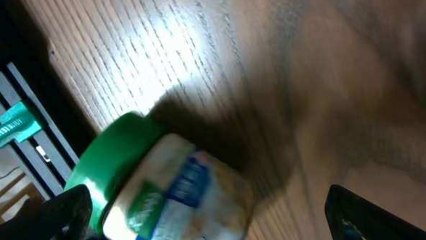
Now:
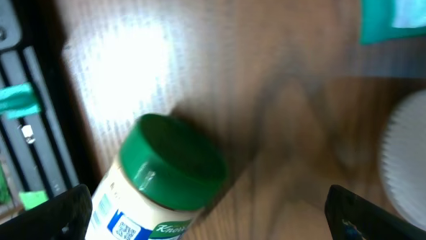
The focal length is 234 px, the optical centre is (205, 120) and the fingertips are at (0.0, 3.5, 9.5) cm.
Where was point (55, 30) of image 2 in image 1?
[33, 37]
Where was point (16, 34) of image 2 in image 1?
out of view
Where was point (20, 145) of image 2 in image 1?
[39, 165]
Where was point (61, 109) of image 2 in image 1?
[60, 121]
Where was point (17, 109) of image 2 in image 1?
[22, 130]
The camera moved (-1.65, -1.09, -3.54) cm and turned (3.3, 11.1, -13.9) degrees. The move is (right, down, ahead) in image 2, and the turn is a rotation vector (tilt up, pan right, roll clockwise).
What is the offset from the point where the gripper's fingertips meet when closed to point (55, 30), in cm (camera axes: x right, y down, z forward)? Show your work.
Match in image 1: (33, 37)
Lens distortion: small
Corrected for the turn = (33, 37) rotated by (-3.3, -11.1, 13.9) degrees = (-13, -11)
Parallax in x = -13 - 55 = -68 px
Pixels from centre = -13 - 205 = -218 px
Depth = (focal length * move right - pixels from centre * move ahead) / parallax = (234 * (-1.65) - (-218) * (-3.54)) / (-68) = (-386.1 - 771.72) / (-68) = -1157.82 / (-68) = 17.0 cm
Right of the camera = (x - centre x) * depth / focal length = (55 - 205) * 17.0 / 234 = -10.9 cm
Down from the camera = (y - centre y) * depth / focal length = (30 - 120) * 17.0 / 234 = -6.5 cm
From the fingertips = (right, down, depth) - fingertips = (-10.9, -6.5, 17.0) - (0.0, 3.5, 9.5) = (-10.9, -10.0, 7.5) cm
Between the fingers? no
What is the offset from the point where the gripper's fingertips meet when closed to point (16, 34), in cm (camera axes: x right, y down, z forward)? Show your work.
Match in image 1: out of view, so can't triangulate
Depth ≈ 14.8 cm
Right of the camera ≈ -12.1 cm
Down from the camera ≈ -5.5 cm
From the fingertips = (right, down, depth) - fingertips = (-12.1, -5.5, 14.8) - (0.0, 3.5, 9.5) = (-12.1, -9.0, 5.3) cm
Between the fingers? no
